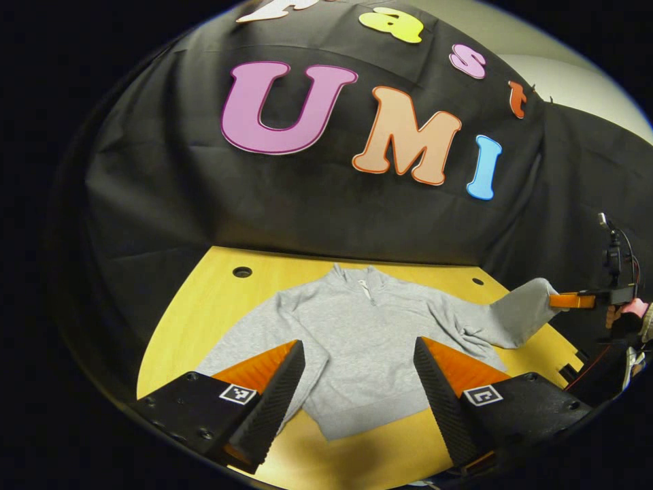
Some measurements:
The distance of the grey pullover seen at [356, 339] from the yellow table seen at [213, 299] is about 32.1 centimeters.
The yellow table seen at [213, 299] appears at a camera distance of 42.3 centimeters.
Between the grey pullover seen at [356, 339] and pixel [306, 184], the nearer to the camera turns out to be the grey pullover seen at [356, 339].
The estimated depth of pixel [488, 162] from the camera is 58.1 centimeters.
